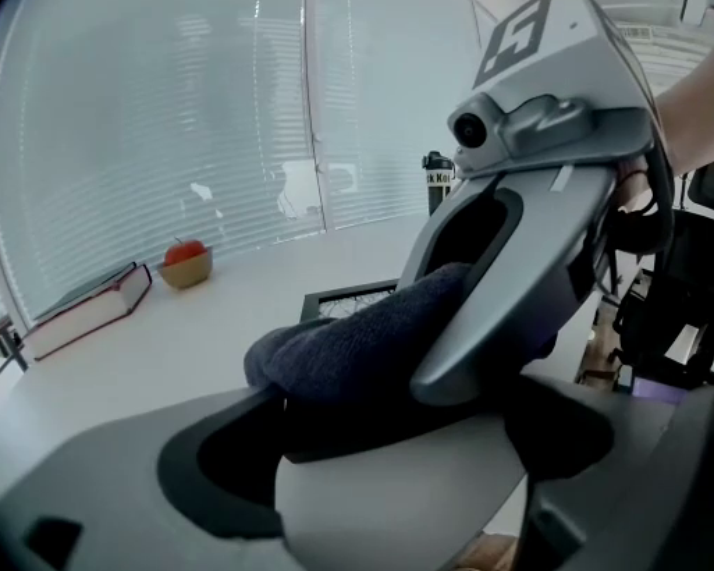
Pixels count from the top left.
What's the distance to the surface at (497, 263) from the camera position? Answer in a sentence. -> Seen from the camera, the surface at (497, 263) lies at a depth of 0.073 m.
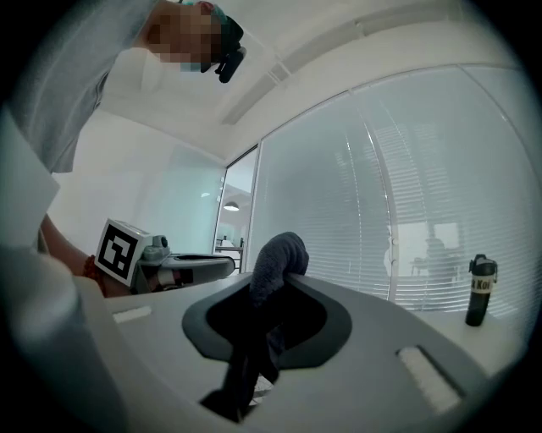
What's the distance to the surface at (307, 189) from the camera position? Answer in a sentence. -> Seen from the camera, the surface at (307, 189) lies at a depth of 0.878 m.
